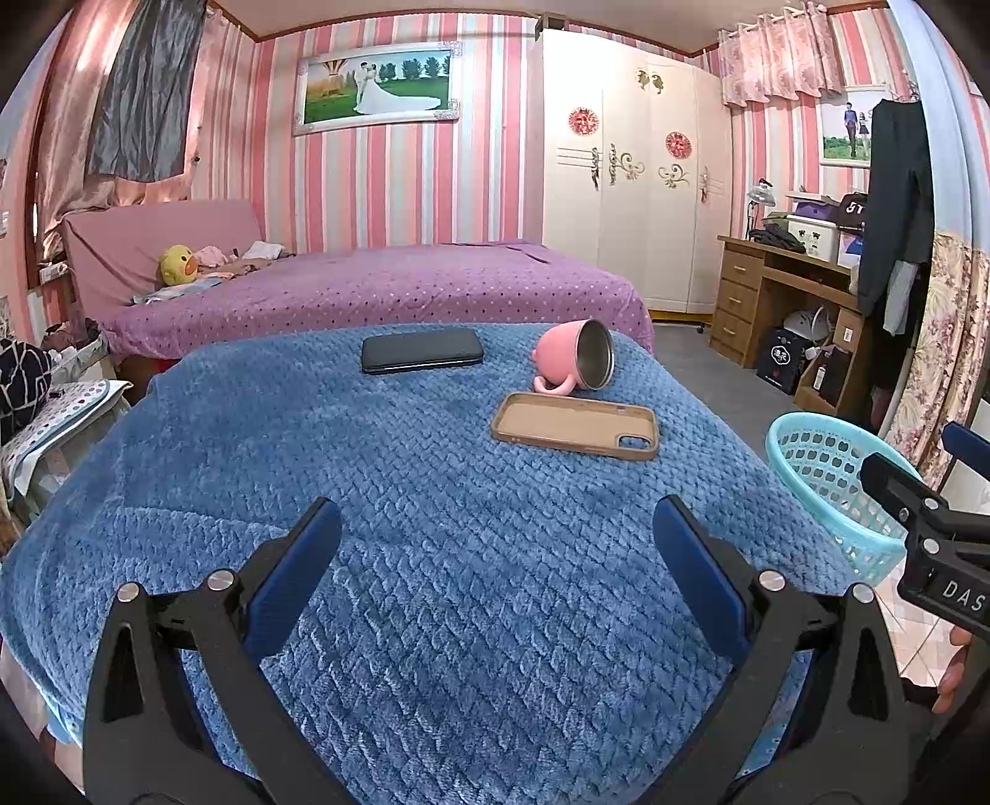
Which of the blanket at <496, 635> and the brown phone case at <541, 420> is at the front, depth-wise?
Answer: The blanket is closest.
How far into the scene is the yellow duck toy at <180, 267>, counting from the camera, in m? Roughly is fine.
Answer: Approximately 1.35 meters.
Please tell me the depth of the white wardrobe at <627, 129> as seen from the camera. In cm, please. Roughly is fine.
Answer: The camera is 204 centimeters from the white wardrobe at <627, 129>.
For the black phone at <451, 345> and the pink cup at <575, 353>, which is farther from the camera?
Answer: The black phone is the more distant one.
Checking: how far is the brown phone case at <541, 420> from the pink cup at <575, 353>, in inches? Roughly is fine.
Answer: About 3 inches, straight-line.
